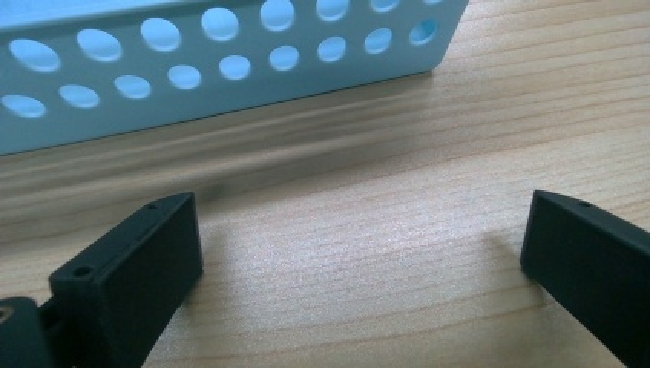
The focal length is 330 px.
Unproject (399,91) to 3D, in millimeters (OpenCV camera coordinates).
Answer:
(28, -35, 125)

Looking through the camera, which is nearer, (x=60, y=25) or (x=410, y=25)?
(x=60, y=25)

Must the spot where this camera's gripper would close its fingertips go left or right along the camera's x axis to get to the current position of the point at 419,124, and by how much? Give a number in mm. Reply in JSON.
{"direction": "right", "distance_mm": 24}

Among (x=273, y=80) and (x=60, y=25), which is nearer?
(x=60, y=25)

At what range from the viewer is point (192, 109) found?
11.2 cm

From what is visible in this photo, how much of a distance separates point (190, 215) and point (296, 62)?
0.057 meters

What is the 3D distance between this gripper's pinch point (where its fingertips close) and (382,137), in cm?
2.6

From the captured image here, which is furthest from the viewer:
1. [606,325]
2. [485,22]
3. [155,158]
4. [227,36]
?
[485,22]

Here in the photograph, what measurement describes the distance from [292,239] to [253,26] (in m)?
0.061

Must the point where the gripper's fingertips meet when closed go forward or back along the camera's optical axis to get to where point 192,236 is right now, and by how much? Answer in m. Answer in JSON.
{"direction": "back", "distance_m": 0.032}

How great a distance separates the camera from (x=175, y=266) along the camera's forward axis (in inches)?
2.92

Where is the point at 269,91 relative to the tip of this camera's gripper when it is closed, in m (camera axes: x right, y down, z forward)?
(-0.029, -0.039, 0.000)

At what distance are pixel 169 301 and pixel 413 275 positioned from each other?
0.210 feet

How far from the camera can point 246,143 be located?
0.116 meters

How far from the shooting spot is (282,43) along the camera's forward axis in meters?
0.097

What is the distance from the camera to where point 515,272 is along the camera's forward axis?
0.096 metres

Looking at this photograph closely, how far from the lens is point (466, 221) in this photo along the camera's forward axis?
0.103m

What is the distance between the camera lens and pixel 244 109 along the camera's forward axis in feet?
0.398

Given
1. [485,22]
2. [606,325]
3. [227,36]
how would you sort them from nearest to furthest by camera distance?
[606,325]
[227,36]
[485,22]

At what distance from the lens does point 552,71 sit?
12.9 centimetres

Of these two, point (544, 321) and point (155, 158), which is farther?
point (155, 158)

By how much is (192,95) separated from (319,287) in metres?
0.072

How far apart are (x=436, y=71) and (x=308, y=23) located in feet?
0.198

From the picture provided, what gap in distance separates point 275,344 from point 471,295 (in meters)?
0.056

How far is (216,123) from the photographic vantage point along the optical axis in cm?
11.9

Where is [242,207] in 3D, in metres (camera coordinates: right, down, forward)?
(-0.026, 0.007, 0.105)

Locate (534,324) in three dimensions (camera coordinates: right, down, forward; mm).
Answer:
(57, 38, 90)
